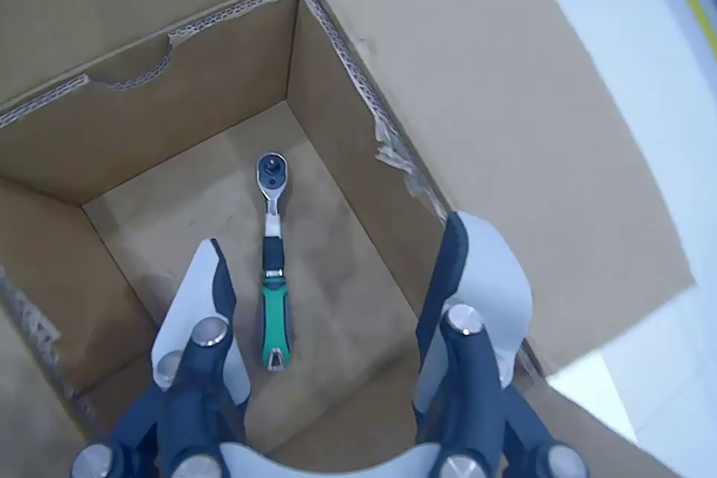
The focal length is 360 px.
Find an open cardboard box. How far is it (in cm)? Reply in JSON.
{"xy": [476, 53], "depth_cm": 21.5}
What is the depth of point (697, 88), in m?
1.444
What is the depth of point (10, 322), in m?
0.162
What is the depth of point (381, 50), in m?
0.217
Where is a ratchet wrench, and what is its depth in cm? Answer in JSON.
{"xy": [270, 267], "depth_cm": 32.4}
